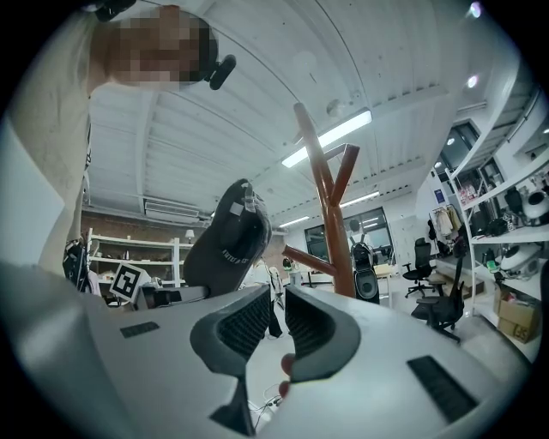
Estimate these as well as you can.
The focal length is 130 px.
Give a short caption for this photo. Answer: Fisheye gripper view of a workshop
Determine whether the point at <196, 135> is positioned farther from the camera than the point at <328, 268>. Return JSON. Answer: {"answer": true}
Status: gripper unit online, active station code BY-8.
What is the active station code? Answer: The active station code is BY-8.
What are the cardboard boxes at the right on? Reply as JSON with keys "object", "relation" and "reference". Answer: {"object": "cardboard boxes", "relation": "on", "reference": "white shelves"}
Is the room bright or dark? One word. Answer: Bright
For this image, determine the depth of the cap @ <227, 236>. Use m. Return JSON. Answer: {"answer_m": 0.28}
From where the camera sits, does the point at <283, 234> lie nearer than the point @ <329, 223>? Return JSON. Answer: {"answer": false}
